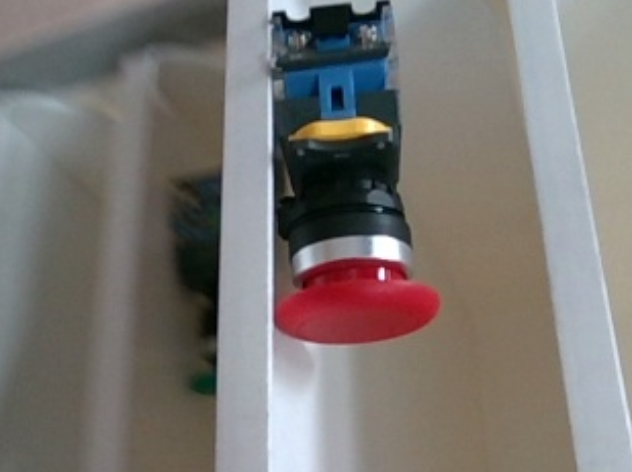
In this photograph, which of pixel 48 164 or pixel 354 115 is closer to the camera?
pixel 354 115

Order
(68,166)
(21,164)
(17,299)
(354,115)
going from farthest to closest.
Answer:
1. (68,166)
2. (21,164)
3. (17,299)
4. (354,115)

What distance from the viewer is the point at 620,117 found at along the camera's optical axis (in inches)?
12.47

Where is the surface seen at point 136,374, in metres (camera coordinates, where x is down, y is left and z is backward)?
(0.042, 0.054, -0.235)

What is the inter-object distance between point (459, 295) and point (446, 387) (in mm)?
42

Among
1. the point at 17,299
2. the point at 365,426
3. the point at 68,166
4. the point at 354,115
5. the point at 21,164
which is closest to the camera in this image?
the point at 354,115

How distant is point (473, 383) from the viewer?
32.2 centimetres

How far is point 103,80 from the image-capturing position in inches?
11.85

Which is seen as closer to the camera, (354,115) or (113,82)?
(354,115)

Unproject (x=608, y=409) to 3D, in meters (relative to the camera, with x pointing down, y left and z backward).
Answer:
(0.037, -0.063, -0.168)

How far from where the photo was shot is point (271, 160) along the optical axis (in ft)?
0.616

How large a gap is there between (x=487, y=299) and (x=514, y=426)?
5.3 centimetres

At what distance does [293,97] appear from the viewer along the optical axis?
19.4 cm

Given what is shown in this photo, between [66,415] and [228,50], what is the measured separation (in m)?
0.163

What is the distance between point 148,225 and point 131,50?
7.0 centimetres

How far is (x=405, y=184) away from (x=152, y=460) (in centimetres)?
13.4

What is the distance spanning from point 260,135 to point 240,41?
0.029 meters

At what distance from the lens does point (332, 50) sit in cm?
19.6

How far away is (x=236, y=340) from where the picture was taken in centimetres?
16.7

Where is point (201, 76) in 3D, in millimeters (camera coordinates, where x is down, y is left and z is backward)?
(-56, 41, -291)

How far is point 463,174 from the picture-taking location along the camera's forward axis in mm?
291

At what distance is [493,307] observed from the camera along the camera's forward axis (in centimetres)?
32.7
